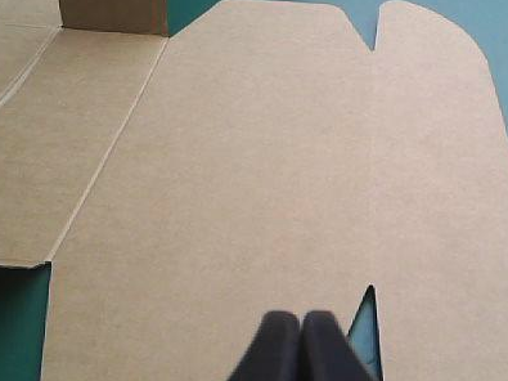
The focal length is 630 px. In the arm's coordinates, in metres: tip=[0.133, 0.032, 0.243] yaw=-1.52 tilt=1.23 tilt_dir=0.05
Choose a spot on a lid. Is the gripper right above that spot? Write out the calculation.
Lid: at (293, 167)
Where the gripper would land: below the image
Gap right in the image ~ 0.003 m
Gap up in the image ~ 0.260 m
Image right, in the arm's axes = (cos(yaw), sin(yaw)) = (cos(-1.52), sin(-1.52)) = (0.051, -0.999)
Image up, in the arm's axes = (-sin(yaw), cos(yaw)) = (0.999, 0.051)
Move = gap right * image right + gap up * image up = 0.003 * (0.051, -0.999) + 0.260 * (0.999, 0.051) = (0.260, 0.010) m
Target = tip + move = (0.133, 0.032) + (0.260, 0.010) = (0.393, 0.042) m
Distance to move = sqrt(0.260**2 + 0.010**2) = 0.260 m
Lined up (within 0.02 m)? 0.260 >= 0.02, so no
